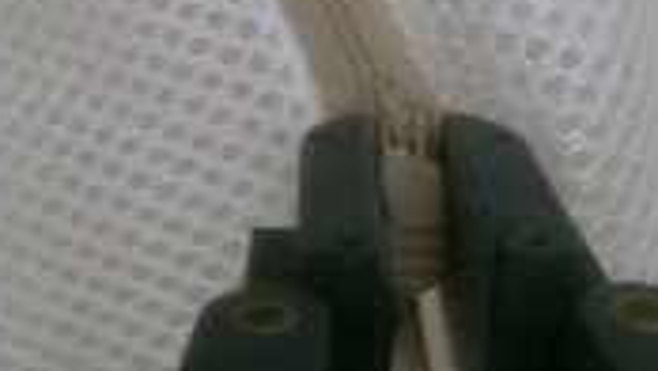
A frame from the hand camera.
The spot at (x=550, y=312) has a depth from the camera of 2.9 in.
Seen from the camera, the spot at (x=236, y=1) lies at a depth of 3.7 in.
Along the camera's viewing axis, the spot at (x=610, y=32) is 4.1 in out.
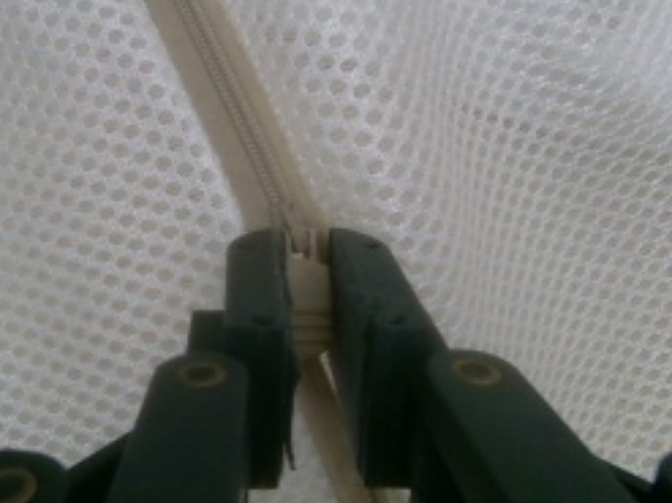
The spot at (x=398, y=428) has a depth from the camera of 3.0 in.
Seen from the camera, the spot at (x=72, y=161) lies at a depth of 3.6 in.
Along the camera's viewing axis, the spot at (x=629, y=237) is 5.7 in out.
